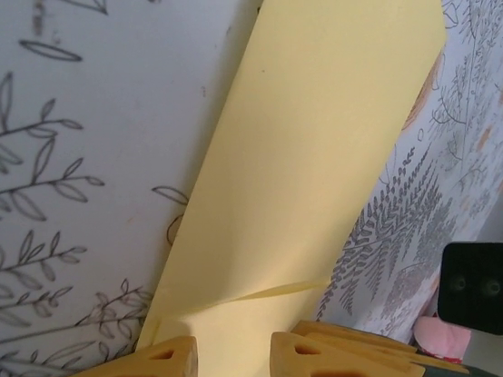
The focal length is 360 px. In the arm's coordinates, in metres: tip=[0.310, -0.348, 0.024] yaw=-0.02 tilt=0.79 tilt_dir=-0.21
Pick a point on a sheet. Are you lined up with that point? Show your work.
Sheet: at (321, 154)
Where the gripper would land if lowered straight down: (206, 327)
Gap right in the picture ≈ 0.047 m
Gap up in the picture ≈ 0.037 m
Picture right, in the arm's axes = (cos(yaw), sin(yaw)) = (cos(-0.02), sin(-0.02)) = (1.000, -0.020)
Picture up, in the arm's axes = (-sin(yaw), cos(yaw)) = (0.020, 1.000)
Move = gap right * picture right + gap up * picture up = 0.047 * (1.000, -0.020) + 0.037 * (0.020, 1.000) = (0.048, 0.036) m
Goal = tip + move = (0.310, -0.348) + (0.048, 0.036) = (0.358, -0.312) m
Distance to move = sqrt(0.048^2 + 0.036^2) = 0.060 m
Lined up (within 0.02 m)? 0.060 >= 0.02, so no
